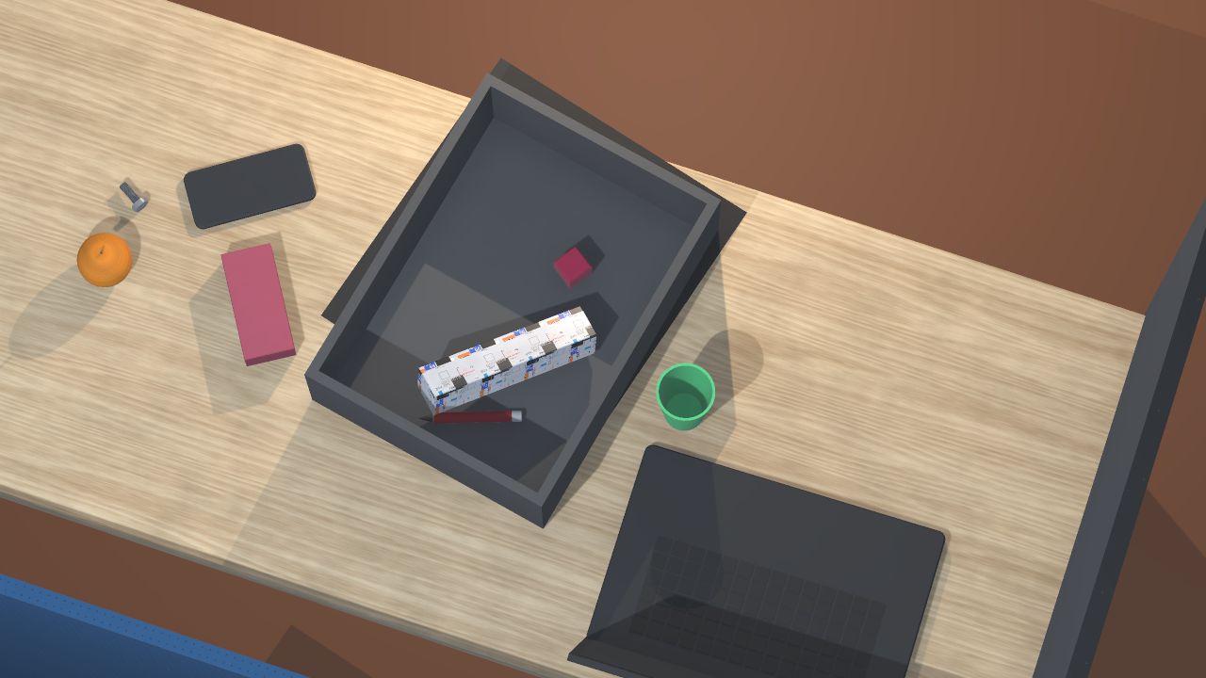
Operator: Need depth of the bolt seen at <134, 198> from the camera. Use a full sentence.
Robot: The range from the camera to the bolt seen at <134, 198> is 4.47 meters.
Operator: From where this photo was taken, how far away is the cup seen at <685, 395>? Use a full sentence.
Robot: As far as I can tell, the cup seen at <685, 395> is 4.42 meters from the camera.
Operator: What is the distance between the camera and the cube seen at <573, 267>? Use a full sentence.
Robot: As far as I can tell, the cube seen at <573, 267> is 4.43 meters from the camera.
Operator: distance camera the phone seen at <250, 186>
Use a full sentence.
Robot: The z-distance from the camera to the phone seen at <250, 186> is 4.48 meters.
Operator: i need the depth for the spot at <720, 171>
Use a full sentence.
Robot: The image puts the spot at <720, 171> at a depth of 5.13 meters.
